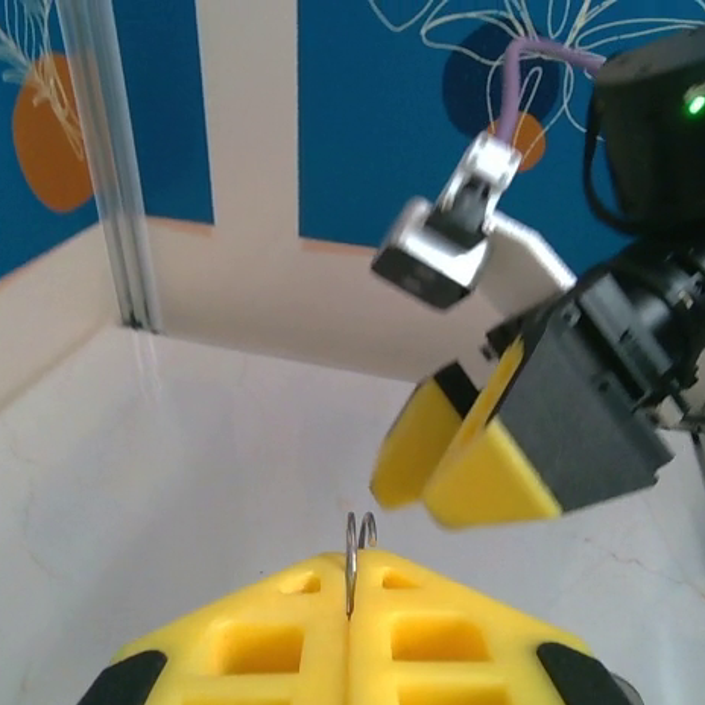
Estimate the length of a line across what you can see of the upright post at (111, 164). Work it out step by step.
Real size ≈ 5.5 cm
Edge pixels: (90, 169), (136, 160)
Size in pixels = sqrt((136 - 90)^2 + (169 - 160)^2) = 47 px
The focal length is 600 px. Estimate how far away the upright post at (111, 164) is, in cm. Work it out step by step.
Distance = focal length * real size / size in pixels = 600 * 5.5 / 47 = 70.2 cm
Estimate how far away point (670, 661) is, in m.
0.419
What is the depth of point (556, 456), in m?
0.181
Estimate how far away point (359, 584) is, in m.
0.079
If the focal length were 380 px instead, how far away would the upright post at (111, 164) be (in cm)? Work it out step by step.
Distance = focal length * real size / size in pixels = 380 * 5.5 / 47 = 44.5 cm
